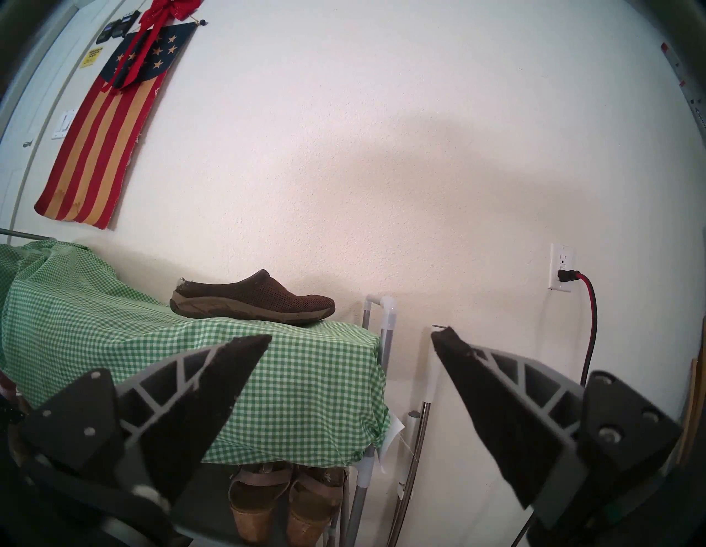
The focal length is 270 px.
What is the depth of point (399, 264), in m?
0.600
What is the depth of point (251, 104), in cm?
65.0
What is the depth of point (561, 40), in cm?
69.6
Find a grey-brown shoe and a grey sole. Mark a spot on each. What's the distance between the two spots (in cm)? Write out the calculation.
Grey-brown shoe: at (256, 297), depth: about 39.9 cm
Grey sole: at (199, 306), depth: about 36.4 cm
Offset across the image: about 7.1 cm
Depth offset = 39.9 - 36.4 = 3.5 cm
Total distance = sqrt(offset across the image^2 + depth offset^2) = sqrt(7.1^2 + 3.5^2) = 7.9 cm
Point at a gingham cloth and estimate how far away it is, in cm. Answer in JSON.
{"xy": [310, 407], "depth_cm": 25.0}
